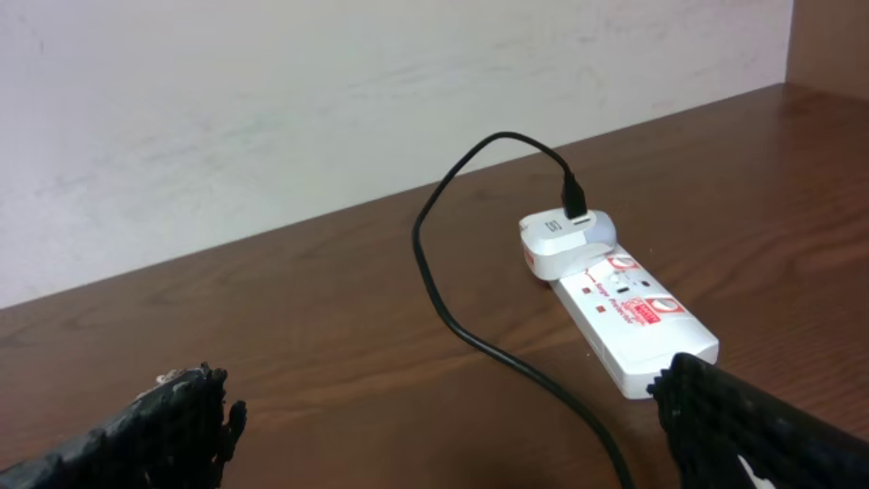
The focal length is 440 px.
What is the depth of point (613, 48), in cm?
56.7
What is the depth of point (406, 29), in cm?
52.6
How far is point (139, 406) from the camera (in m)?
0.08
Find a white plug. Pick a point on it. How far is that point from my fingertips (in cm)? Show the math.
Where the fingertips would meet: at (429, 404), depth ≈ 9.5 cm
White plug: at (565, 243), depth ≈ 33.3 cm
Forward = object depth − fingertip depth = 33.3 − 9.5 = 23.8 cm
Right of the fingertips ≈ 10.3 cm
Down from the fingertips ≈ -3.4 cm
Distance = √(forward² + right² + down²) = √(23.8² + 10.3² + (-3.4)²) = 26.2 cm
